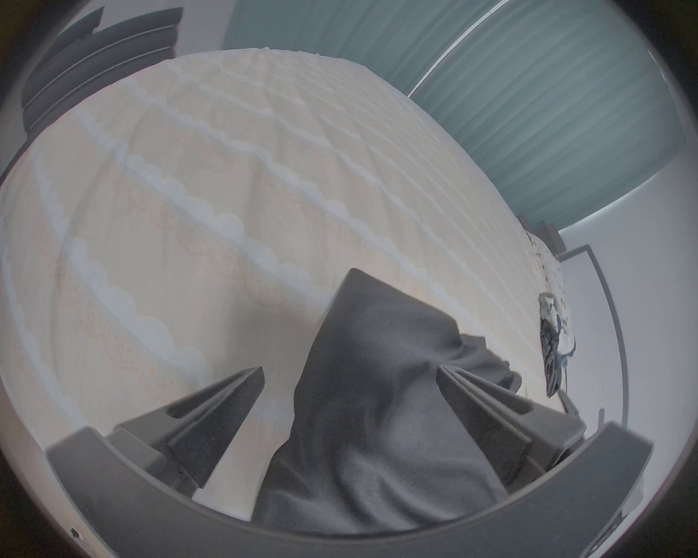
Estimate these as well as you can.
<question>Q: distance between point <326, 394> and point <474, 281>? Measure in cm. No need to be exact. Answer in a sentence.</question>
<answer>The real-world distance between point <326, 394> and point <474, 281> is approximately 27 centimetres.</answer>
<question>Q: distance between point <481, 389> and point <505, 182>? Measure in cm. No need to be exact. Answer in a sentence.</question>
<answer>The real-world distance between point <481, 389> and point <505, 182> is approximately 176 centimetres.</answer>
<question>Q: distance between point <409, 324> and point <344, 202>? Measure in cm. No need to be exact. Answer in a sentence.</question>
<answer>The real-world distance between point <409, 324> and point <344, 202> is approximately 12 centimetres.</answer>
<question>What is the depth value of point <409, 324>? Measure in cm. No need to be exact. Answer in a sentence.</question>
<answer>The camera is separated from point <409, 324> by 14 centimetres.</answer>
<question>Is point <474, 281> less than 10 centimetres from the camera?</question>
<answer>no</answer>
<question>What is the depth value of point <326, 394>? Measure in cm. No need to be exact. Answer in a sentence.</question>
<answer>Seen from the camera, point <326, 394> lies at a depth of 10 centimetres.</answer>
